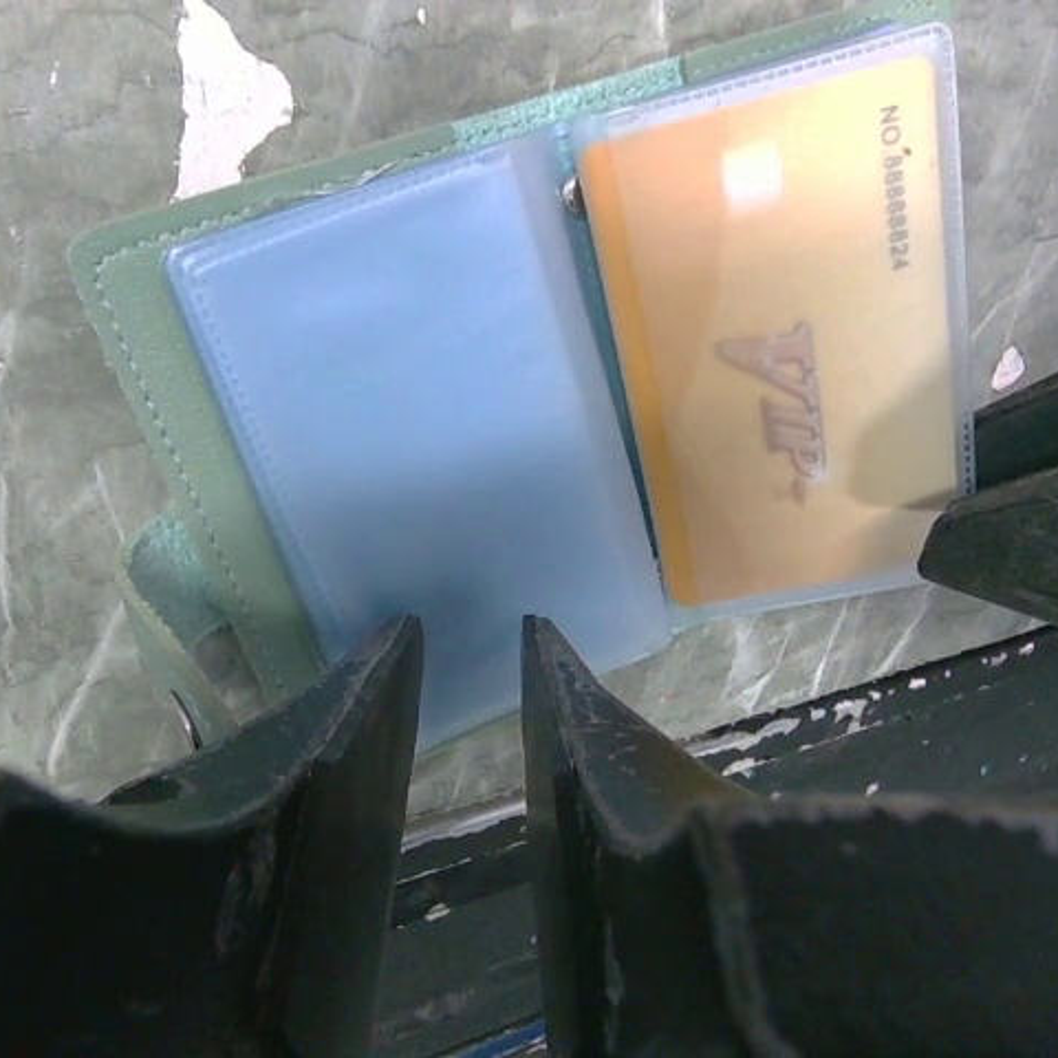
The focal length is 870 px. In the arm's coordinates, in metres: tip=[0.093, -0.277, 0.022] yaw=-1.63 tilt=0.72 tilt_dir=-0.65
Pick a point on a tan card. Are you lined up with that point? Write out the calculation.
Tan card: pixel (770, 230)
Where the gripper would land, going straight down: (499, 636)
Gap right in the picture ≈ 0.044 m
Gap up in the picture ≈ 0.068 m
Picture right, in the arm's axes = (cos(yaw), sin(yaw)) = (cos(-1.63), sin(-1.63)) = (-0.059, -0.998)
Picture up, in the arm's axes = (-sin(yaw), cos(yaw)) = (0.998, -0.059)
Move = gap right * picture right + gap up * picture up = 0.044 * (-0.059, -0.998) + 0.068 * (0.998, -0.059) = (0.065, -0.048) m
Goal = tip + move = (0.093, -0.277) + (0.065, -0.048) = (0.158, -0.325) m
Distance to move = sqrt(0.065^2 + (-0.048)^2) = 0.081 m
Lined up (within 0.02 m)? 0.081 >= 0.02, so no
